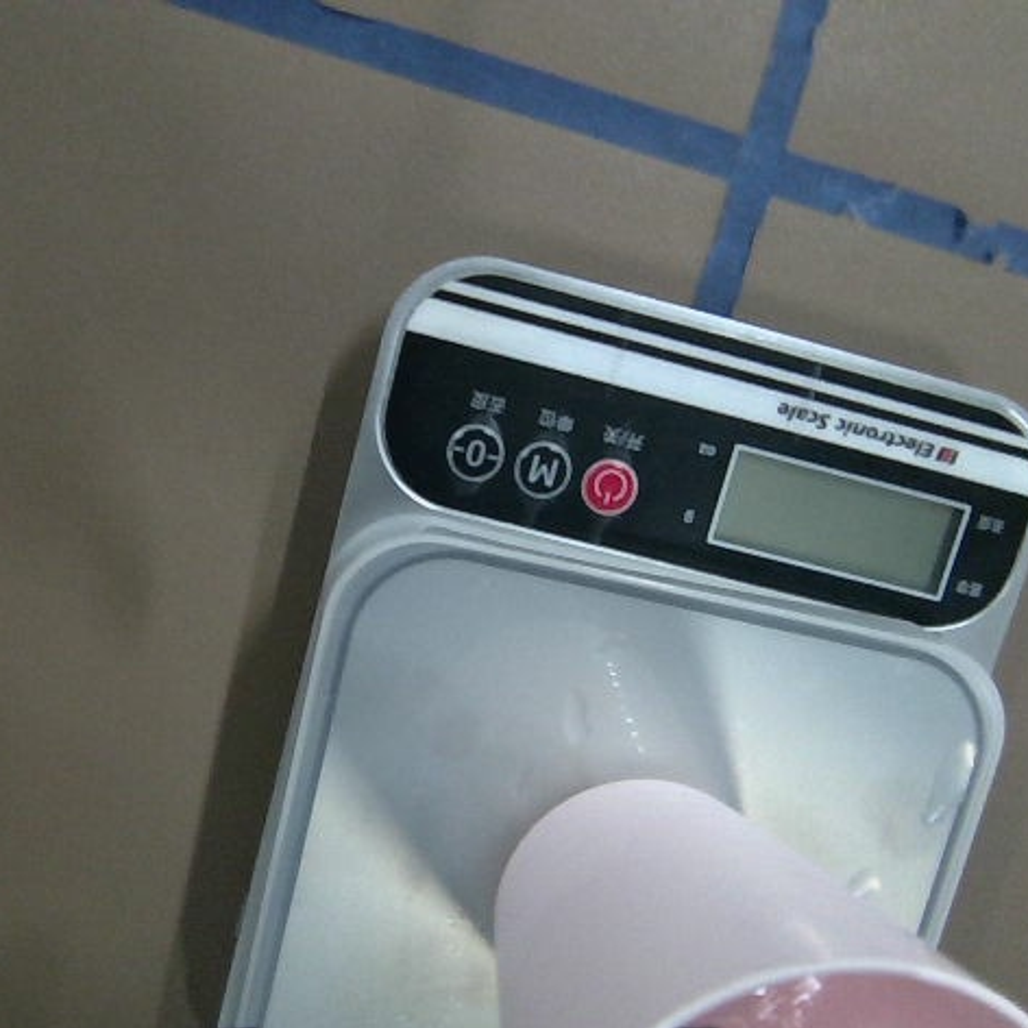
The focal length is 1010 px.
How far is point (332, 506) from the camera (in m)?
0.230
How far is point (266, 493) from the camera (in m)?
0.228
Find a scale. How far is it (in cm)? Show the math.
Position in the image: (652, 539)
Opposite edges: (312, 638), (983, 800)
Apparent span = sqrt((983 - 312)^2 + (800 - 638)^2) = 690 px
Real span: about 14.5 cm
Depth = focal length * real span / apparent span = 1010 * 14.5 / 690 = 21.2 cm
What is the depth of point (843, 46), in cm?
21.9
